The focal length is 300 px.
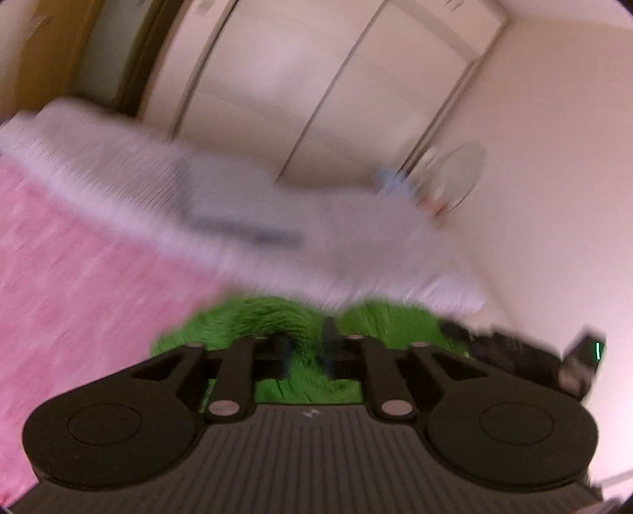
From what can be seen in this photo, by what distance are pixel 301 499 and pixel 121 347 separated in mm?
667

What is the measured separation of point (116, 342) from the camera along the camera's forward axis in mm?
525

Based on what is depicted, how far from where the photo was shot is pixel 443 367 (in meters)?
0.08

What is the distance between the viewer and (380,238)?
111.3 centimetres

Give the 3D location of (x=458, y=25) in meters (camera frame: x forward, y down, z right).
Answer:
(1.477, -1.682, 1.074)

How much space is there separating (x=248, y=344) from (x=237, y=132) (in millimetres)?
2054

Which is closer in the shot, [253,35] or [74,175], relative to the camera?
[74,175]

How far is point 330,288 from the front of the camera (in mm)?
892

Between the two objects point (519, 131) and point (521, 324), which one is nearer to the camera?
point (521, 324)

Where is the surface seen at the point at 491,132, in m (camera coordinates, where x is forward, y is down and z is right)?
(1.502, -0.766, 1.131)

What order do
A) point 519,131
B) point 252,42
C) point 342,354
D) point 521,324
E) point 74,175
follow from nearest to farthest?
point 342,354, point 74,175, point 521,324, point 519,131, point 252,42

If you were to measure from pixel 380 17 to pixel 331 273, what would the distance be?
1754mm

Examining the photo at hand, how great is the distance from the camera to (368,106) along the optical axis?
6.063ft

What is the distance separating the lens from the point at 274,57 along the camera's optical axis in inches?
61.98

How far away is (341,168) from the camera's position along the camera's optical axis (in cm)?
212.5

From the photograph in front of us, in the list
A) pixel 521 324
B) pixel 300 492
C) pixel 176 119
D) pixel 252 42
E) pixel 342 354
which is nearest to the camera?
pixel 300 492

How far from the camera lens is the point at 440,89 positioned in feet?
5.87

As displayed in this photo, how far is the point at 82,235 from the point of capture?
0.65 metres

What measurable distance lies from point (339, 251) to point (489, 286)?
0.79 m

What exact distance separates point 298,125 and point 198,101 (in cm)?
72.3

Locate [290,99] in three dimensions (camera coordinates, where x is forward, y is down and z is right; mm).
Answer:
(1767, -1023, -152)

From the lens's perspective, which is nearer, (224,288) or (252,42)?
(224,288)

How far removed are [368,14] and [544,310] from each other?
6.422ft
